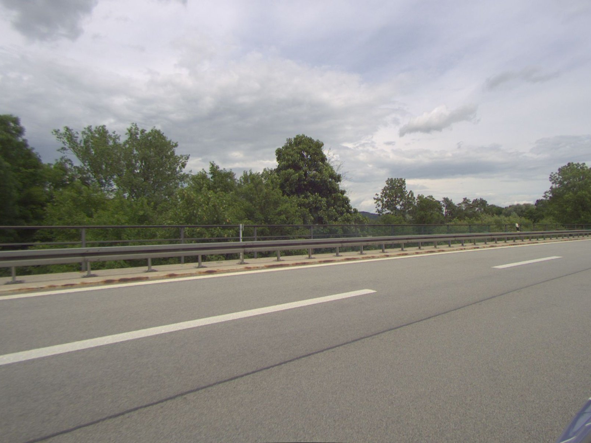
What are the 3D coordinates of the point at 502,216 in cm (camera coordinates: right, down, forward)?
(4113, -93, 7138)

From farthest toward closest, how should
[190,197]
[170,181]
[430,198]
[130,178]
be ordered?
[430,198], [170,181], [130,178], [190,197]

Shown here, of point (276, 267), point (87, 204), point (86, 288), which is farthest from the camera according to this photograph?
point (87, 204)

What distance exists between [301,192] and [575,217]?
75.9 meters

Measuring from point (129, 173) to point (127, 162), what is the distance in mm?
2366

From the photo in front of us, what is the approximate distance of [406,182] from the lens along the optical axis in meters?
69.9

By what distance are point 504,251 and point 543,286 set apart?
9174mm

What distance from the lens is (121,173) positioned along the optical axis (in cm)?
4569

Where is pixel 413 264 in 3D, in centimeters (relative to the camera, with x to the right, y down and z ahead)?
(370, 128, 1135)

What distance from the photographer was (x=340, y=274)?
9239 mm

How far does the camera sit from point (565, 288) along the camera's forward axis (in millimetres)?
7699

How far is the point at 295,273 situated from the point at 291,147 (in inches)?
908

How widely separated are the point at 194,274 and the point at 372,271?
4619mm

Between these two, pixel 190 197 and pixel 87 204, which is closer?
pixel 190 197

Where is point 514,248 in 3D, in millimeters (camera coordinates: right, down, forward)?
(10698, 1277, 17568)

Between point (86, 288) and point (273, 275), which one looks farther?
point (273, 275)

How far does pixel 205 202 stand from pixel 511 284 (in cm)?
1780

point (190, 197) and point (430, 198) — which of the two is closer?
point (190, 197)

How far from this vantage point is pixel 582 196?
76.3m

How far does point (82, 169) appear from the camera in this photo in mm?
48557

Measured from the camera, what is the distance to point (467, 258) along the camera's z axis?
13.0 meters

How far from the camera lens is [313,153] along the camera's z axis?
98.9 ft

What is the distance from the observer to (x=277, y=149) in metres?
31.6
